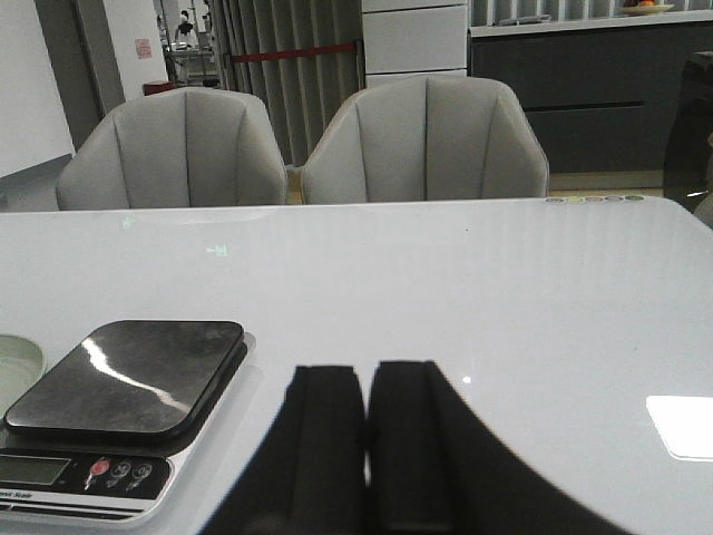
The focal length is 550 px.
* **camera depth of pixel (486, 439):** 90 mm
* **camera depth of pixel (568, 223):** 741 mm
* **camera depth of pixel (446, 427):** 94 mm
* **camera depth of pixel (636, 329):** 491 mm
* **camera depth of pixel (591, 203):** 803 mm
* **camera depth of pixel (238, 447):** 386 mm
